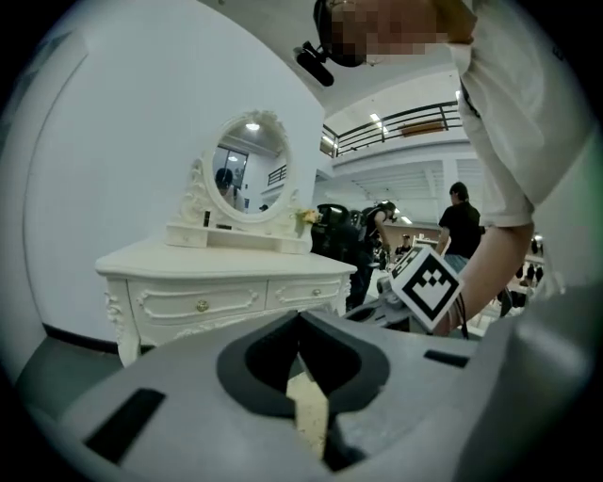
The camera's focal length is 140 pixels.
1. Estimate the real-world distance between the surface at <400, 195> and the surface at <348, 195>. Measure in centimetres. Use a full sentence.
The distance from the surface at <400, 195> to the surface at <348, 195> is 173 centimetres.
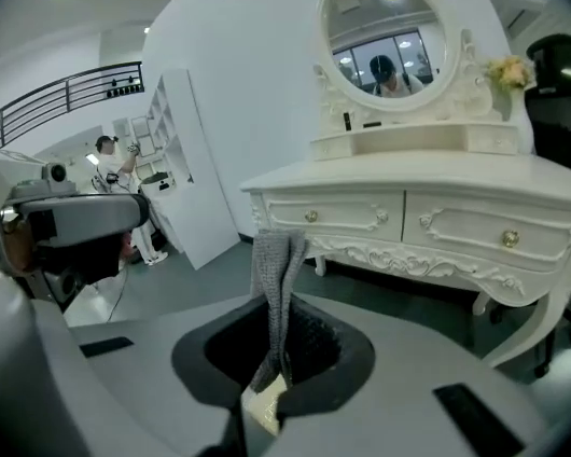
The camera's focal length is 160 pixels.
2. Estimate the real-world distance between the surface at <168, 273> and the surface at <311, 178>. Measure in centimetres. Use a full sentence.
The distance from the surface at <168, 273> to the surface at <311, 178> is 187 centimetres.
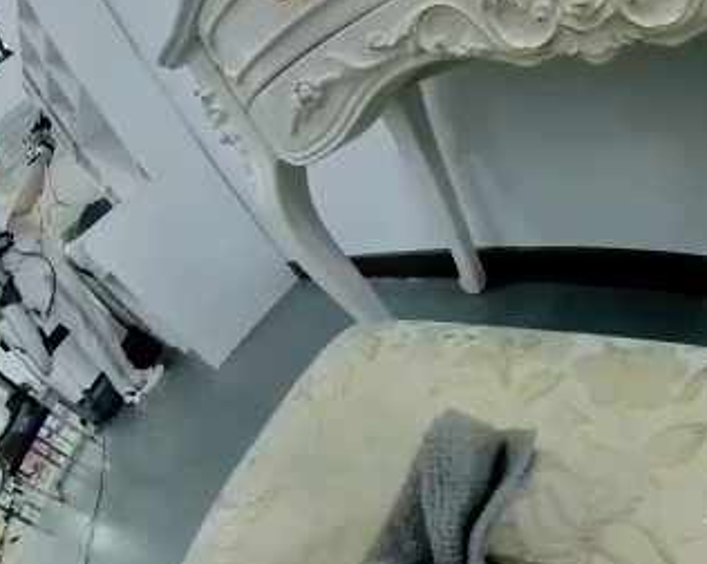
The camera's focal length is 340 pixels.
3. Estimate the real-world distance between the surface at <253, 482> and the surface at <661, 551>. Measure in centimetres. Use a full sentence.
The distance from the surface at <253, 482> to the surface at <661, 551> is 20 centimetres.
